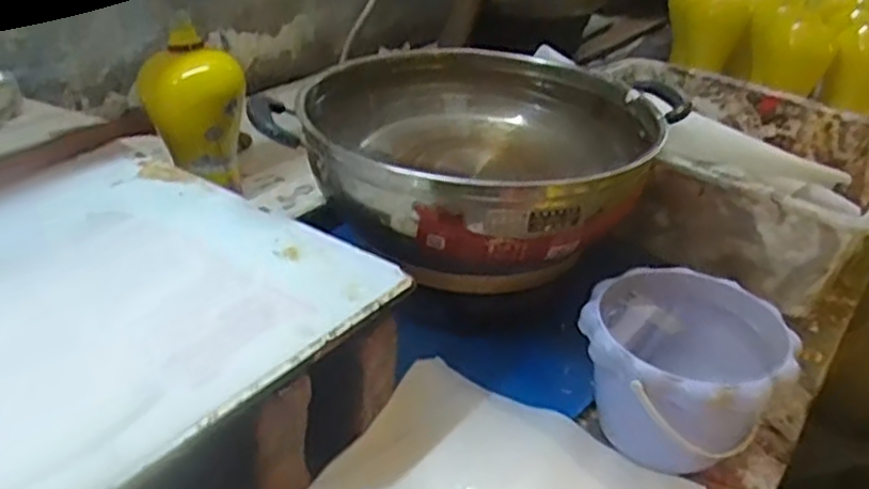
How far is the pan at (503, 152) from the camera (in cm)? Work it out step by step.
Edges: (246, 110), (639, 198)
Physical size ≈ 39.2 cm
Size in pixels = √((639 − 246)² + (198 − 110)²) = 403 px
Focal length ≈ 770 px
Distance = focal length × physical size ÷ size in pixels = 770 × 39.2 ÷ 403 = 74.9 cm
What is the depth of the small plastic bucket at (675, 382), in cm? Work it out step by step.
Edges: (587, 350), (799, 350)
Physical size ≈ 17.2 cm
Size in pixels = 799 − 587 = 212 px
Distance = focal length × physical size ÷ size in pixels = 770 × 17.2 ÷ 212 = 62.5 cm
